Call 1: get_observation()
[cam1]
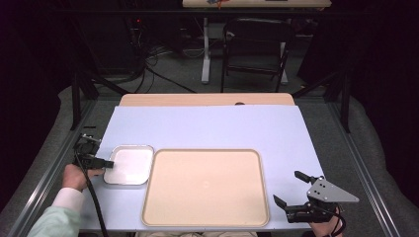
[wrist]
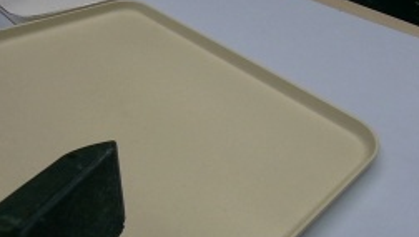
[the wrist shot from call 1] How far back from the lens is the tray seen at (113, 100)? About 34 cm
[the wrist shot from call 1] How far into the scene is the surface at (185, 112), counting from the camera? About 33 cm
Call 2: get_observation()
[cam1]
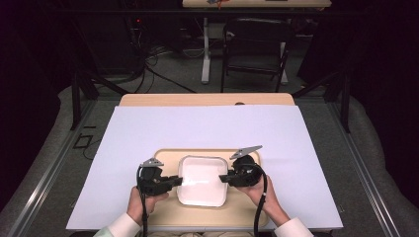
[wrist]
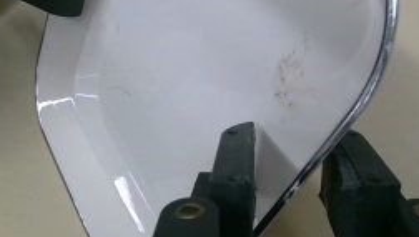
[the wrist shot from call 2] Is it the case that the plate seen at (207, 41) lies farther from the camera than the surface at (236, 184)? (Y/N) Y
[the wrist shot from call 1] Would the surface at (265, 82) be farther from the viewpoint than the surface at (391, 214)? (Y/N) Y
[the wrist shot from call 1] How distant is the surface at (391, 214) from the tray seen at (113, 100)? About 25 cm
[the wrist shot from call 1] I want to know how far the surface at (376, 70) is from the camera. About 39 cm
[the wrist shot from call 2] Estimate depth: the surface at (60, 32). About 19 cm
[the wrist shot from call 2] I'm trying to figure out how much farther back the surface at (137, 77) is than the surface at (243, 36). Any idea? About 5 cm
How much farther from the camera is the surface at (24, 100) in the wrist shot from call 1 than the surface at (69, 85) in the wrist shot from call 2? 14 cm
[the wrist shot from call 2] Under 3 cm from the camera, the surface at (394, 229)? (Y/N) N
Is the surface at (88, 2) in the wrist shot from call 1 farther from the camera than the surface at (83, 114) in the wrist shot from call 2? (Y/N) Y
